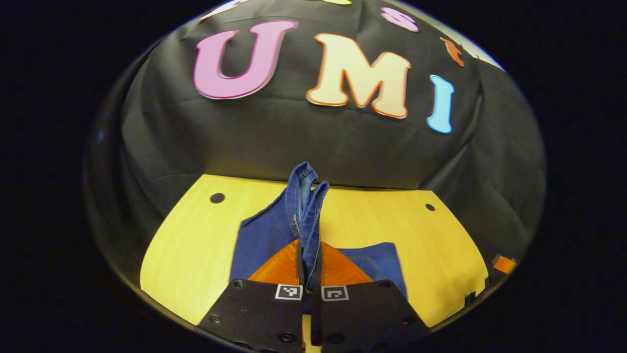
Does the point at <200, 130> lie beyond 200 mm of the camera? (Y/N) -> Y
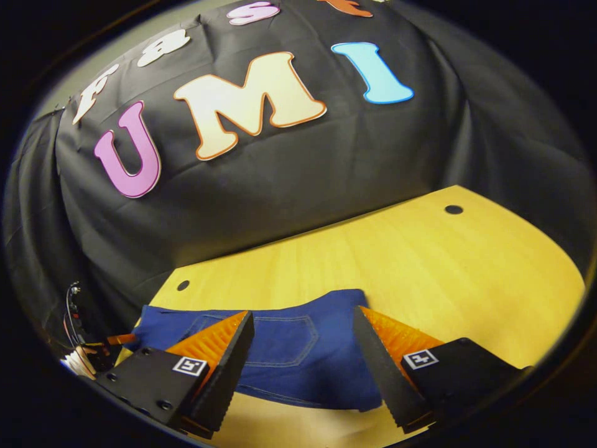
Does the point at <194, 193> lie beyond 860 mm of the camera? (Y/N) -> N
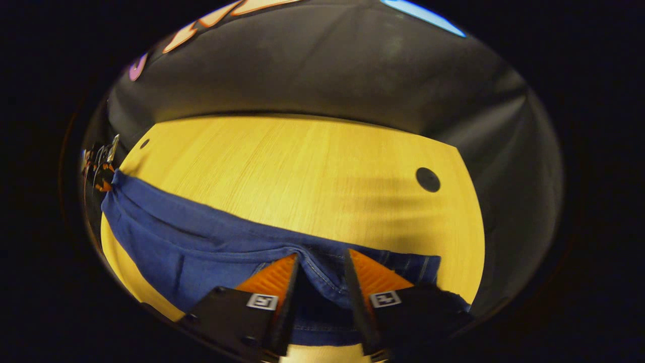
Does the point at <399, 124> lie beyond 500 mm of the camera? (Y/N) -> N
